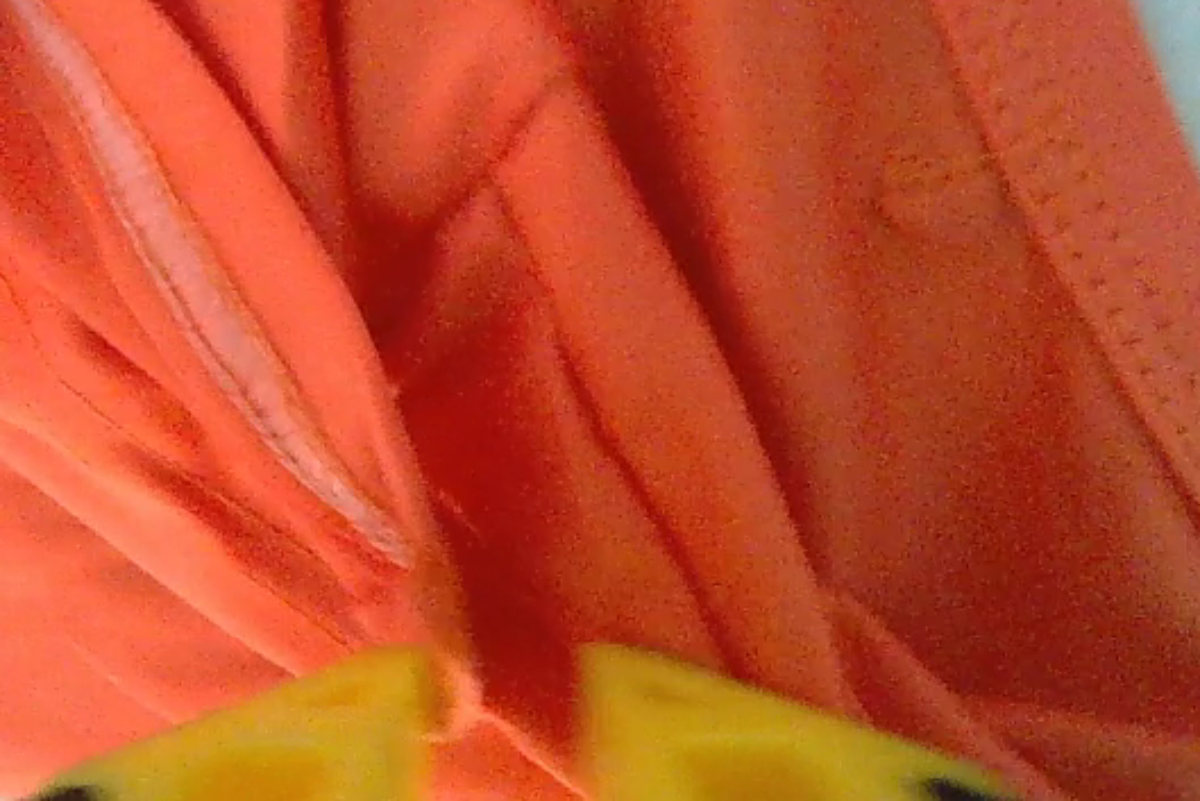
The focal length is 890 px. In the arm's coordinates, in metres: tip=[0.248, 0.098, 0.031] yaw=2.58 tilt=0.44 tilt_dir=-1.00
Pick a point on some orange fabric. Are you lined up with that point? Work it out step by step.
Orange fabric: at (506, 237)
Where the gripper would land: (527, 654)
Offset right in the image ≈ -0.004 m
Offset up in the image ≈ 0.046 m
Image right, in the arm's axes = (cos(yaw), sin(yaw)) = (cos(2.58), sin(2.58)) = (-0.846, 0.533)
Image up, in the arm's axes = (-sin(yaw), cos(yaw)) = (-0.533, -0.846)
Move = offset right × image right + offset up × image up = -0.004 × (-0.846, 0.533) + 0.046 × (-0.533, -0.846) = (-0.021, -0.041) m
Goal = tip + move = (0.248, 0.098) + (-0.021, -0.041) = (0.227, 0.057) m
Length of the move = √((-0.021)² + (-0.041)²) = 0.046 m
Lined up (within 0.02 m)? 0.046 ≥ 0.02, so no
